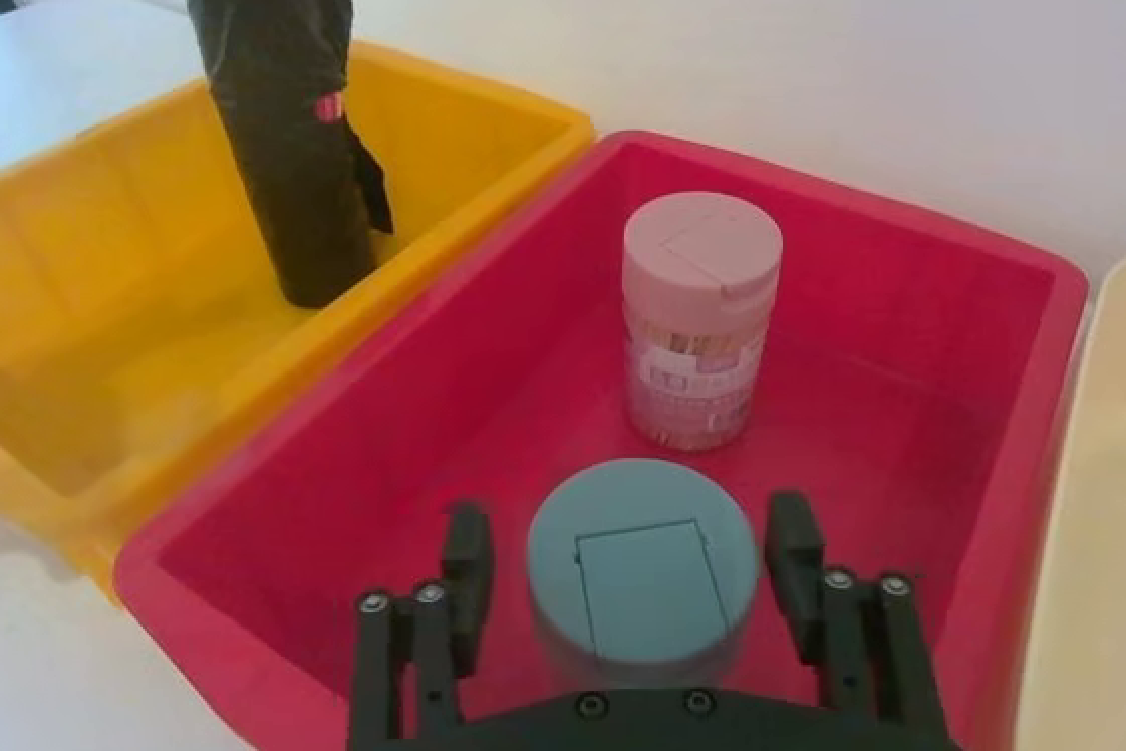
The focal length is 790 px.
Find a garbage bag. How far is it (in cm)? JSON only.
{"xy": [269, 7], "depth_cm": 24.0}
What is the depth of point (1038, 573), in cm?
16.7
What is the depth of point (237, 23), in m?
0.24
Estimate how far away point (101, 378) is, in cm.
30.7
